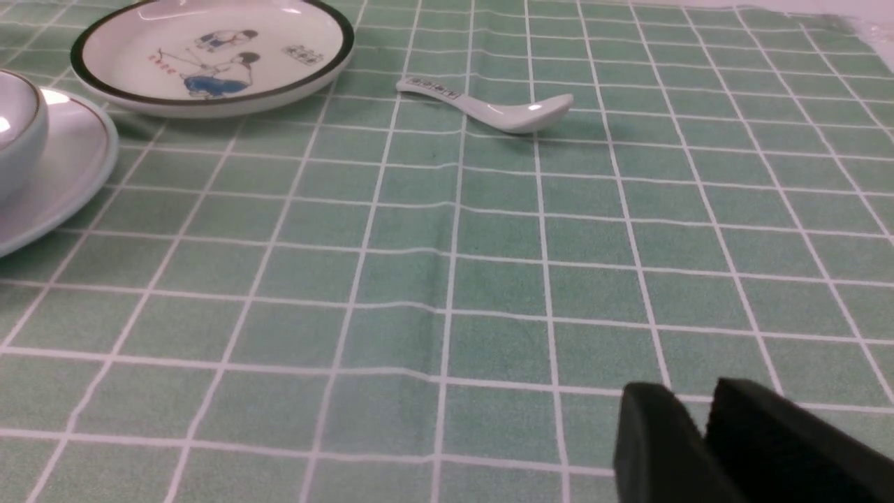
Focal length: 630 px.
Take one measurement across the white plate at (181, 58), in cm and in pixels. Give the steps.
Actual span: about 18.3 cm
Edge pixels: (71, 59), (349, 59)
Span in the image = 349 - 71 = 278 px
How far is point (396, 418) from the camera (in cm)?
25.9
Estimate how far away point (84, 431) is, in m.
0.249
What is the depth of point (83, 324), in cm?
28.8
